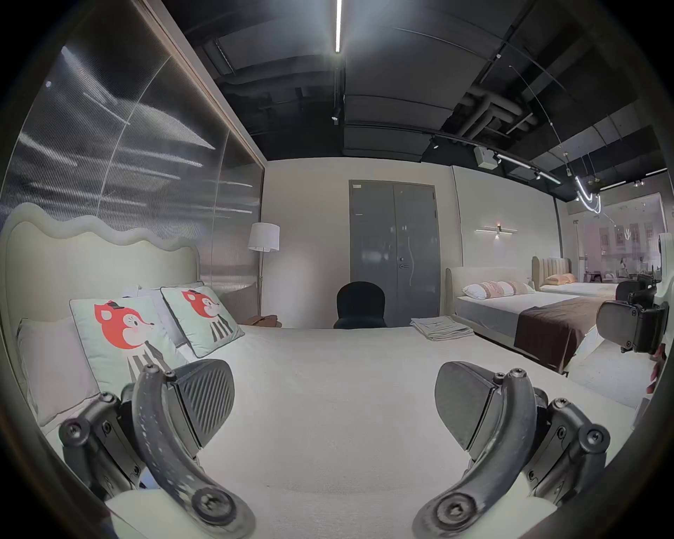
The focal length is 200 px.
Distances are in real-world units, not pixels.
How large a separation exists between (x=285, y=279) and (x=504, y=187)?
454.3cm

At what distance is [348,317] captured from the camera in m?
1.886

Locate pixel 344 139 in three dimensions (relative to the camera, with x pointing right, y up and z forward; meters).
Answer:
(0.094, 1.864, 2.484)

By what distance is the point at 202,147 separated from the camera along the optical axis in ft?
4.352

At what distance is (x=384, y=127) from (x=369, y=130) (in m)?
0.217

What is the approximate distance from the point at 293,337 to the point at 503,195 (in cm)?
441.1

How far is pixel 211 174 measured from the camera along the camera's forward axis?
60.85 inches

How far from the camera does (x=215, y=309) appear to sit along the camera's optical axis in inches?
38.22

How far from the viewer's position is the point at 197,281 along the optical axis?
129.0cm

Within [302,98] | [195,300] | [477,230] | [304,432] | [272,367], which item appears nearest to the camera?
[304,432]

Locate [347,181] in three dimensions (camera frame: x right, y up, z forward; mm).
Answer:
(150, 1349, 2902)

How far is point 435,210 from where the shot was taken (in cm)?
291.3

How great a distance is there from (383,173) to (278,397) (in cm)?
321.2

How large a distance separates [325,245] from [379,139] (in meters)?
1.762

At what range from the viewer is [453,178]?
2.924m

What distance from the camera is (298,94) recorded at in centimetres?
235.3

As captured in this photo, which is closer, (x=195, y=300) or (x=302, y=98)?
(x=195, y=300)

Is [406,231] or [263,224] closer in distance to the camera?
[263,224]

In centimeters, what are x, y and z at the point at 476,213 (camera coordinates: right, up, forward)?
(245.0, 97.2, 288.0)

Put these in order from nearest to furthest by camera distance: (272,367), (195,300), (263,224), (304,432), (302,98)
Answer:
(304,432), (272,367), (195,300), (263,224), (302,98)

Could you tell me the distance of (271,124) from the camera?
2926 mm

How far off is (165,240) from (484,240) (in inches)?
164.22

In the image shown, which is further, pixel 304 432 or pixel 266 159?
pixel 266 159
